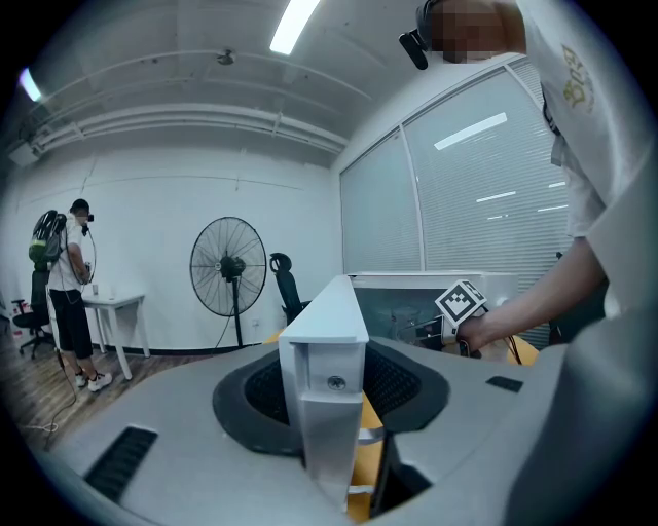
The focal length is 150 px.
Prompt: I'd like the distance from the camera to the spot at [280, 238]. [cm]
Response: About 186.9 cm

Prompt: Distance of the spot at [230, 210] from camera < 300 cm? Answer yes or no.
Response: Yes

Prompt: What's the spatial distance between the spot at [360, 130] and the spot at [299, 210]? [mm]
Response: About 1333 mm

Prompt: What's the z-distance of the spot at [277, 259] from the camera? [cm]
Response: About 124.9 cm

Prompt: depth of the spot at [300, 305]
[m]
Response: About 1.213 m

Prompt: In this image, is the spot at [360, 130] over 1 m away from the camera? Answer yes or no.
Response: Yes

